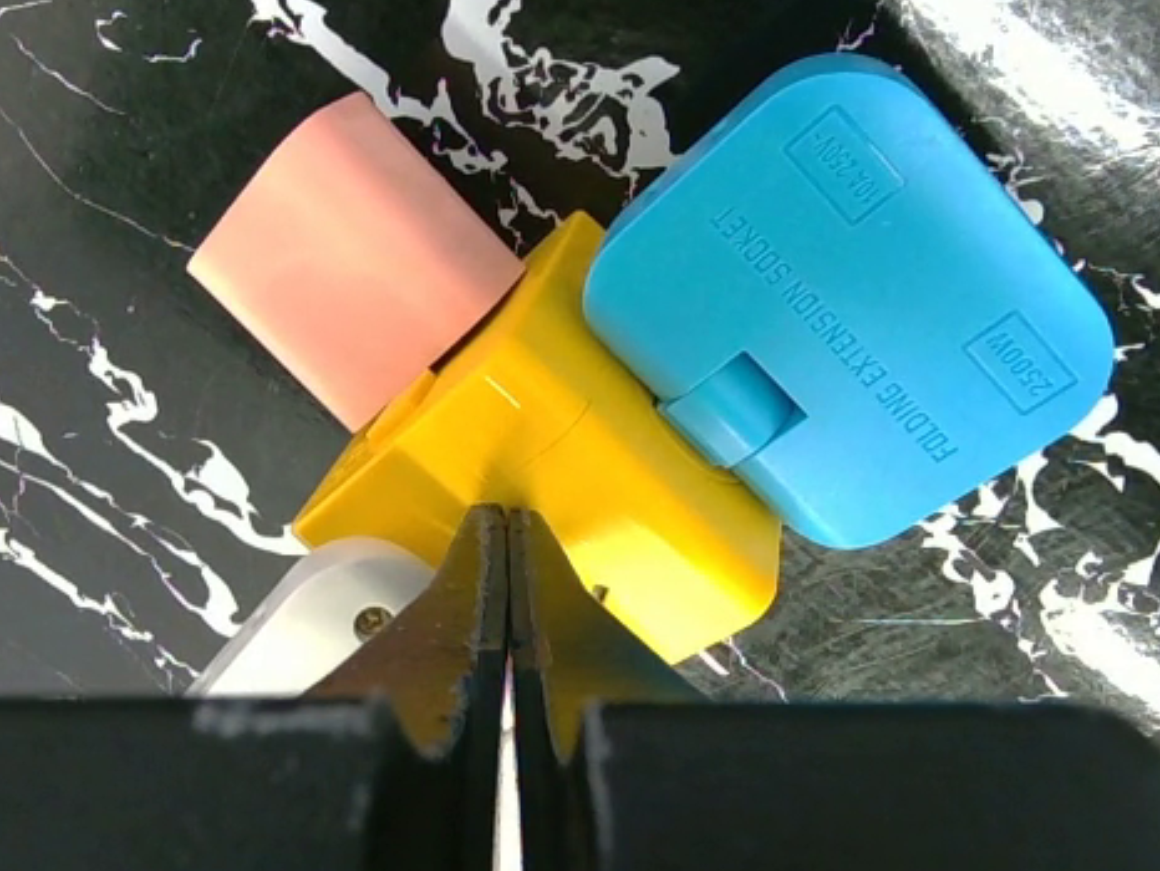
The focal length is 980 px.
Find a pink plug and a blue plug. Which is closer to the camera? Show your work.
Pink plug: at (352, 262), depth ≈ 15.8 cm
Blue plug: at (860, 307), depth ≈ 13.5 cm
Depths: 13.5 < 15.8
Closer to the camera: blue plug
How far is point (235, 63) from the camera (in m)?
0.187
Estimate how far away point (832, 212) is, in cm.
13.0
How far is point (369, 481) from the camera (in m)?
0.152
